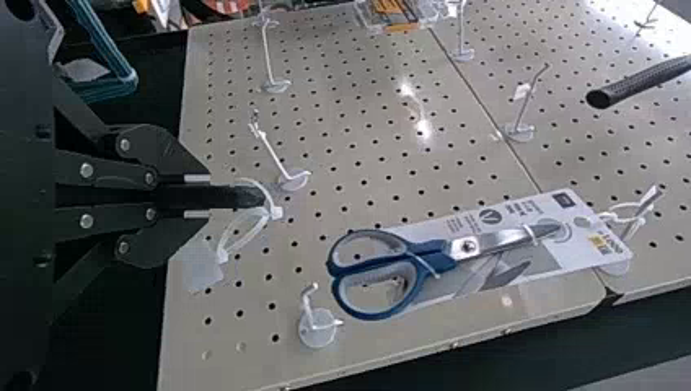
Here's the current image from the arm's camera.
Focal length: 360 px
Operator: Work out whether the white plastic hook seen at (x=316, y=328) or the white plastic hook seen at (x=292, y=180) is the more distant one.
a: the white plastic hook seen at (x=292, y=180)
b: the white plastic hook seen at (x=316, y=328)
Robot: a
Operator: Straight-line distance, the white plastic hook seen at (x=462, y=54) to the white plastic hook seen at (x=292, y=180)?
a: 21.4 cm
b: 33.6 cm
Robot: b
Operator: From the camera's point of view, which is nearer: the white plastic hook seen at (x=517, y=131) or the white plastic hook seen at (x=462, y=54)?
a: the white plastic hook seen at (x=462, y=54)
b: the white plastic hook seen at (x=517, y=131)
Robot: b
